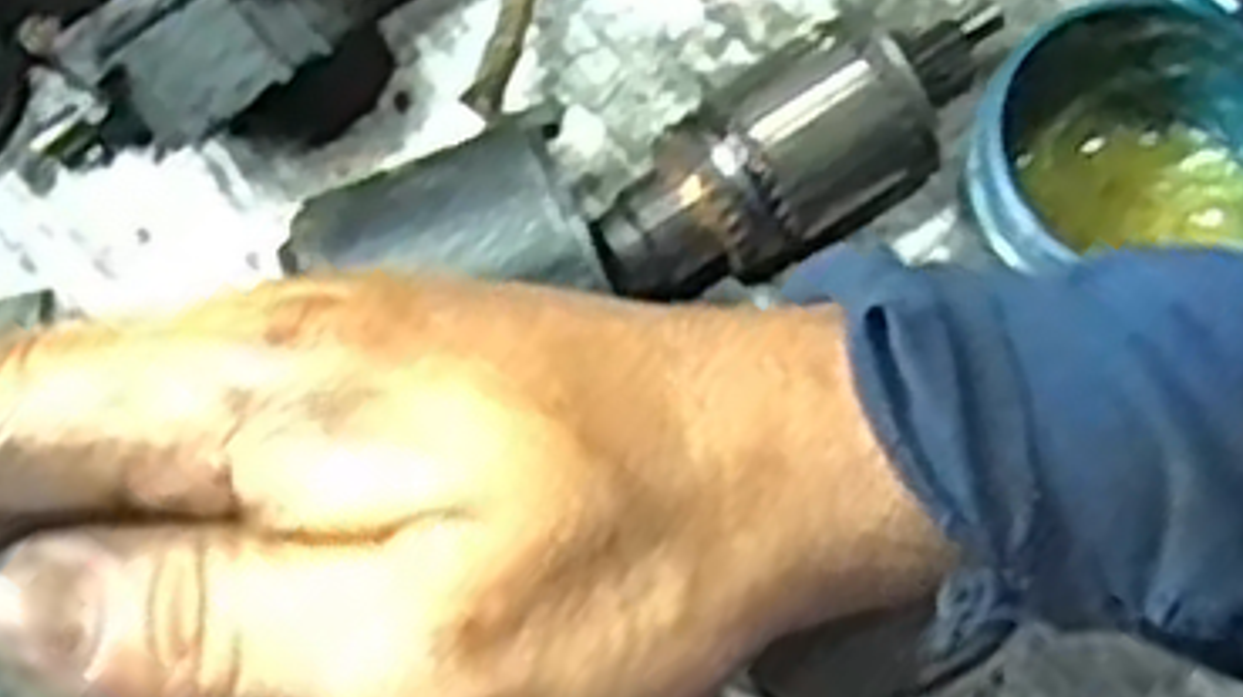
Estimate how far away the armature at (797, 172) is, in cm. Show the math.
Endpoints: (597, 244), (1002, 28)
True span ≈ 13.7 cm
Span in the image = √((1002 - 597)² + (244 - 28)²) = 459 px
Focal length ≈ 1960 px
Depth = focal length × true span / span in the image = 1960 × 13.7 / 459 = 58.5 cm
